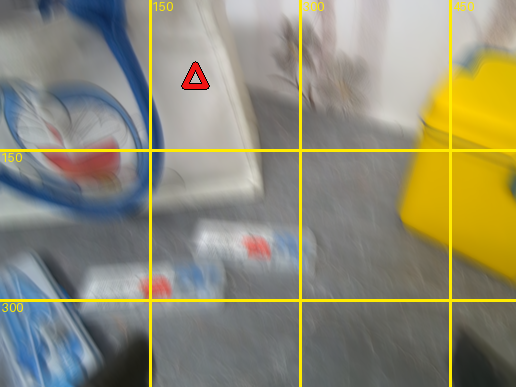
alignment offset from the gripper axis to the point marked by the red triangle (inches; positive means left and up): [3.8, 1.8]
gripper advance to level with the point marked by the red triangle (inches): 8.9
